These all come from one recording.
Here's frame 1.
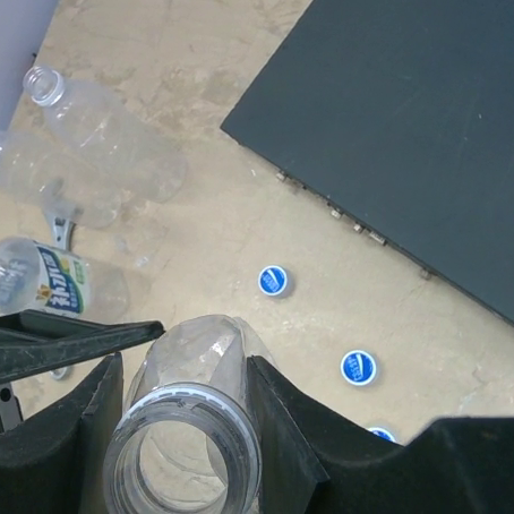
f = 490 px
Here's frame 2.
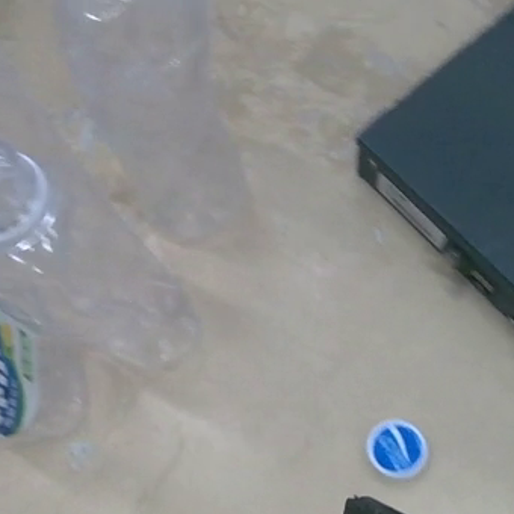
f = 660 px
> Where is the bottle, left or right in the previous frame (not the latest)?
left
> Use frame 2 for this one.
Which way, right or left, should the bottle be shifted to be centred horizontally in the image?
right
